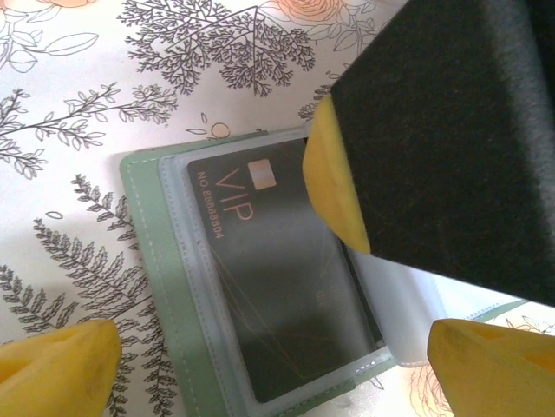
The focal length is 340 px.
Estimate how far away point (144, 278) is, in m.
0.12
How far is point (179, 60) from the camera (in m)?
0.14
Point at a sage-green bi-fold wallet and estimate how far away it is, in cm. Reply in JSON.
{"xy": [274, 314], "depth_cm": 11.8}
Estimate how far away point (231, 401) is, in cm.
11.0
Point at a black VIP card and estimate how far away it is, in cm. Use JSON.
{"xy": [301, 326], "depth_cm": 11.9}
